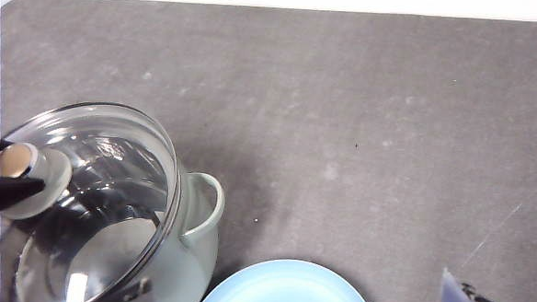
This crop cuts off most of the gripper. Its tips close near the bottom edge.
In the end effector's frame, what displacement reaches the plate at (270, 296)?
1.3 inches left, 7.0 inches down, 10.6 inches forward.
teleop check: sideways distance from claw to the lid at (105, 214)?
9.4 inches left.
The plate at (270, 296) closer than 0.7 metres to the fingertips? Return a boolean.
True
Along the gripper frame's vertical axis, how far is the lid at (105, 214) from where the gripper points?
4.5 inches down.
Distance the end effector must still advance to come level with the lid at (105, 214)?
14.0 inches.
